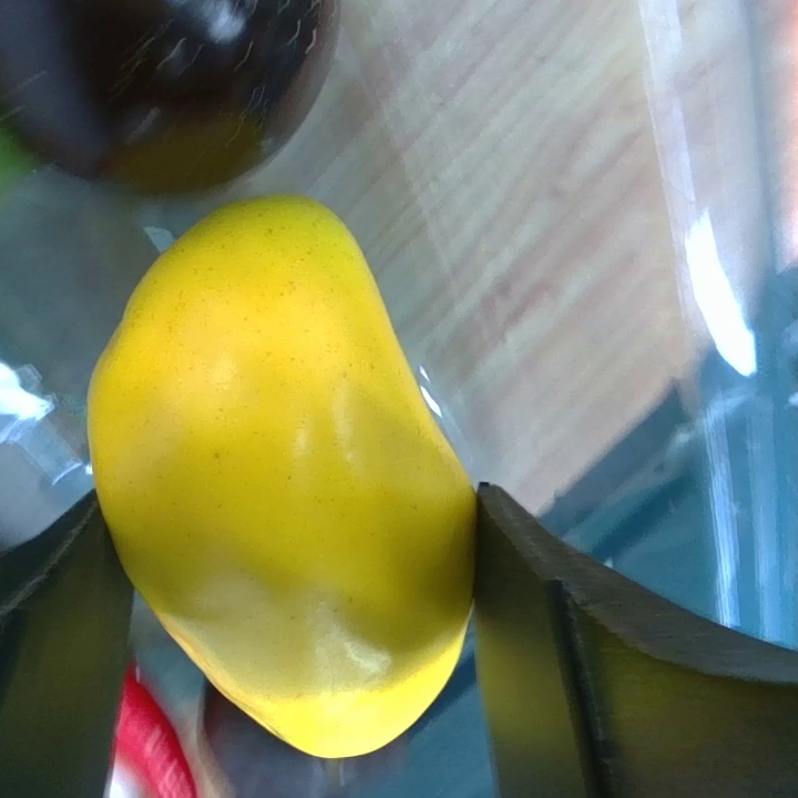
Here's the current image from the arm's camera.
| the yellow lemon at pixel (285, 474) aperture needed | 5.6 centimetres |
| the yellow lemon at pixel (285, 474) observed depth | 10.7 centimetres |
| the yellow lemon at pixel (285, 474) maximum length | 9.4 centimetres |
